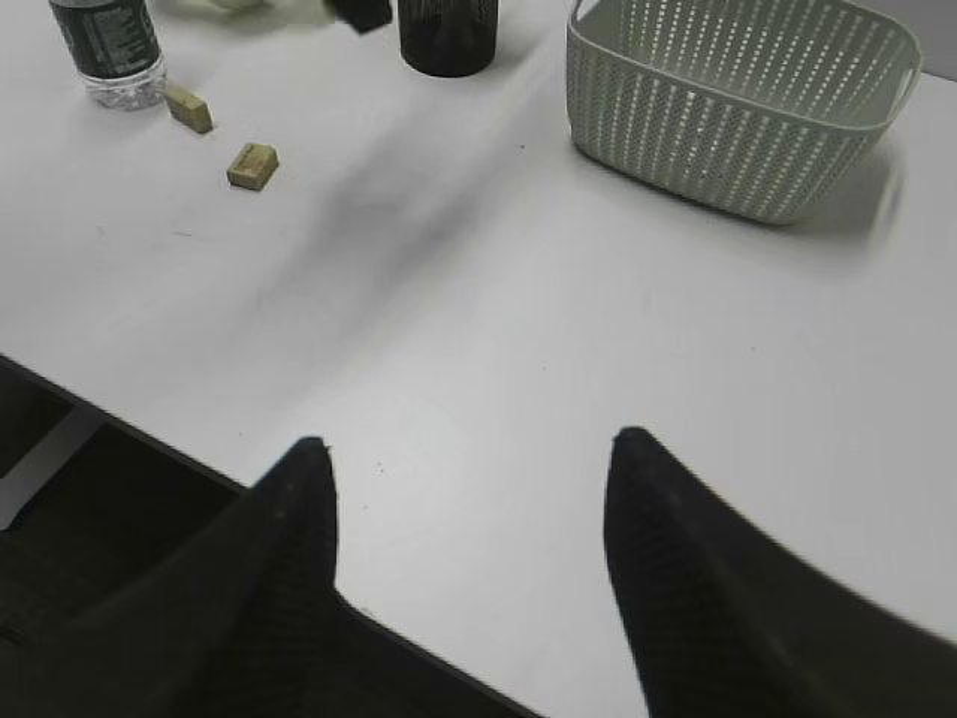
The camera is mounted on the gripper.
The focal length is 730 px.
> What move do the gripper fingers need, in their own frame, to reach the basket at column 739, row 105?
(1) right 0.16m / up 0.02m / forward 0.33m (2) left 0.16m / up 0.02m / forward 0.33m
(1) right 0.16m / up 0.02m / forward 0.33m
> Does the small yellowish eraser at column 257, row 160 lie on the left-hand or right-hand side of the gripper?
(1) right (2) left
(2) left
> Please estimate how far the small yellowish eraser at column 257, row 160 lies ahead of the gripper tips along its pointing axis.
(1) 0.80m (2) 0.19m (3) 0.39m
(3) 0.39m
